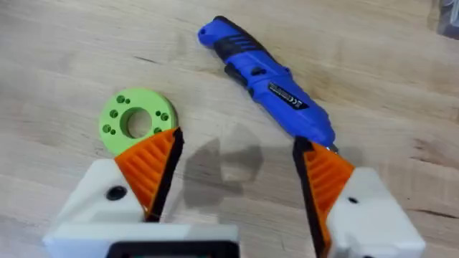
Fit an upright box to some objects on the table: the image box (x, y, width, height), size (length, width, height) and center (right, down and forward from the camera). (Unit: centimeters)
blue electric screwdriver: [198, 16, 137, 132], [19.8, 5.0, 4.3], [4.3, -5.3, 31.2] cm
green plastic ring: [99, 88, 78, 68], [8.9, 6.6, 2.0], [-11.3, -1.5, 32.0] cm

